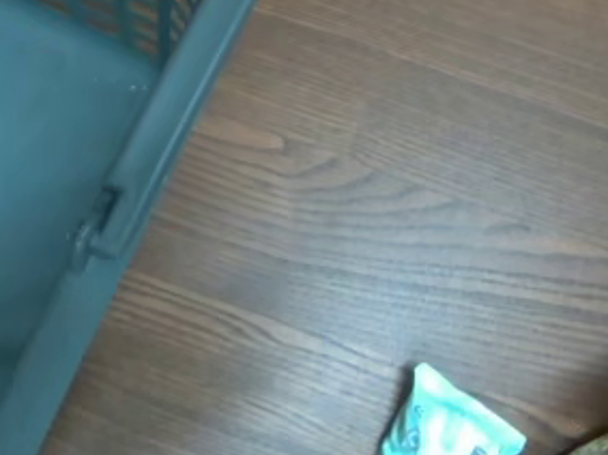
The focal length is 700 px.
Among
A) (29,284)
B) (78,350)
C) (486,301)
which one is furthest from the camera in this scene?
(486,301)

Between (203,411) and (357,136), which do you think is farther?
(357,136)

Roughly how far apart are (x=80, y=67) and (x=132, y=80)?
0.04 metres

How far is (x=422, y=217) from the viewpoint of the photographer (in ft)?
1.64

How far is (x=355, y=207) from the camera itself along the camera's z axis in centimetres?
49.6

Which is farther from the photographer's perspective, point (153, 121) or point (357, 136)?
point (357, 136)

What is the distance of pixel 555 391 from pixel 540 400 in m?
0.01

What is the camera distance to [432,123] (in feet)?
1.67

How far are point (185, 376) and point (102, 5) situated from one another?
0.812 ft

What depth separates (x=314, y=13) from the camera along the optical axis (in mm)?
513

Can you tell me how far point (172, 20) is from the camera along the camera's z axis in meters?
0.40

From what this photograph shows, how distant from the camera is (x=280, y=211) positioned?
0.49 metres

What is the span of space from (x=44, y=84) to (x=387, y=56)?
0.25m

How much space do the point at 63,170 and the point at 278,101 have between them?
0.16 m

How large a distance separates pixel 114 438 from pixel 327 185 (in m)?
0.22

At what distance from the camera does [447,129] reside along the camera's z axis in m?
0.51

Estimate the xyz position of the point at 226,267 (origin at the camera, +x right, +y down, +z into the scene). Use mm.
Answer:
(-53, 26, 482)

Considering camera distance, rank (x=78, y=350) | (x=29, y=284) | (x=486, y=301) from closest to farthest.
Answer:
(x=78, y=350), (x=29, y=284), (x=486, y=301)

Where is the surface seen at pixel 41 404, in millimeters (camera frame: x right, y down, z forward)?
(-73, 49, 198)

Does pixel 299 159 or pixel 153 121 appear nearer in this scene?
pixel 153 121

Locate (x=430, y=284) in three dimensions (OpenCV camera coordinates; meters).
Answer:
(0.088, 0.039, 0.494)

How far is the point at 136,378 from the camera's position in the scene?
466 millimetres

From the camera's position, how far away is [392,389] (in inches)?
18.97
